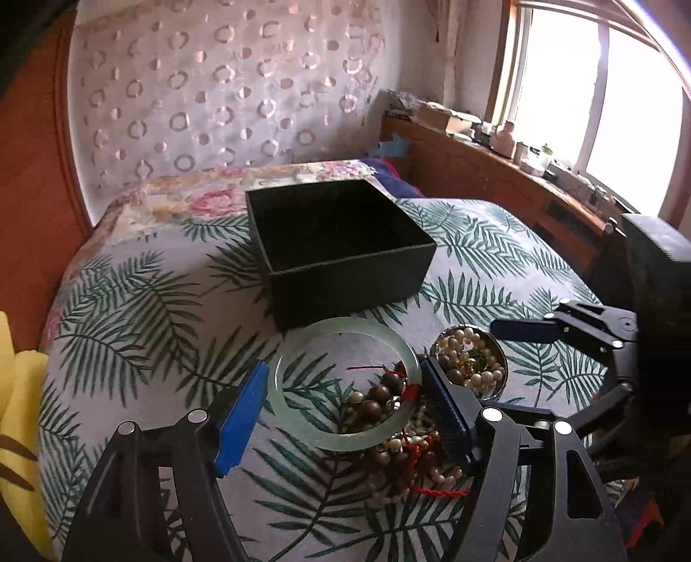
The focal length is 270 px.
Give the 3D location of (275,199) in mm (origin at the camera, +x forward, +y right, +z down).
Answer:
(238, -67, -91)

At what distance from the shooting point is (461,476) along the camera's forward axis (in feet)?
0.410

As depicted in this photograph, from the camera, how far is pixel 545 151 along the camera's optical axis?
3.584ft

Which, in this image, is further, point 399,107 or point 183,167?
point 399,107

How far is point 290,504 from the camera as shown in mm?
109

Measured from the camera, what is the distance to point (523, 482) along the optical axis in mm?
117

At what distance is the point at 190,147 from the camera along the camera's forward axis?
1458 millimetres

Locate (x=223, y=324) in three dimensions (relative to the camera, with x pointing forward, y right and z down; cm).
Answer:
(18.9, -9.3, 2.4)

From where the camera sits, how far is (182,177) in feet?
3.466

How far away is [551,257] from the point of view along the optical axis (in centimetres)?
33.0

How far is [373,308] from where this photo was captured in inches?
8.55

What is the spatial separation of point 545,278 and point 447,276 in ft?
0.565

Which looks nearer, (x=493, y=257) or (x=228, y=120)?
(x=493, y=257)

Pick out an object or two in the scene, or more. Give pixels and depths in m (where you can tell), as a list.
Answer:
- red cord [408, 391]
- leaf-print tablecloth [130, 311]: 0.181 m
- open black box [341, 242]: 0.271 m

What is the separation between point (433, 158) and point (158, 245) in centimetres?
178.3

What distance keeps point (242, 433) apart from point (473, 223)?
39.3 centimetres

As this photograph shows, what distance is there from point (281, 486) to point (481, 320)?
208mm
